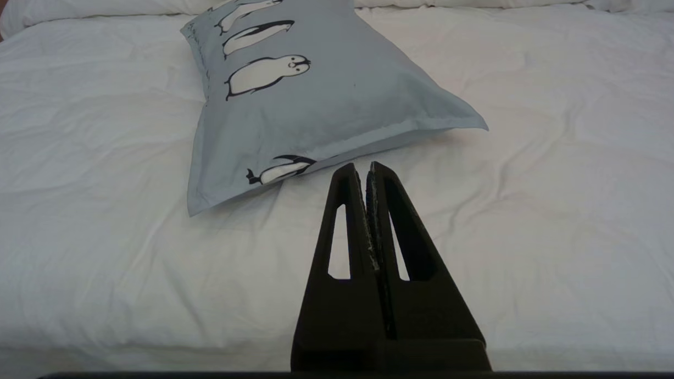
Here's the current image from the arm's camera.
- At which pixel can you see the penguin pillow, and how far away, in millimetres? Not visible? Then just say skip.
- (317,93), 427 millimetres
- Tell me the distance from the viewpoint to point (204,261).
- ~396 millimetres
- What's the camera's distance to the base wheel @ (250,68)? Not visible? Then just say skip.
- skip
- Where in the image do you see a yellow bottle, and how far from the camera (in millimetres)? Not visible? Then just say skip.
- skip
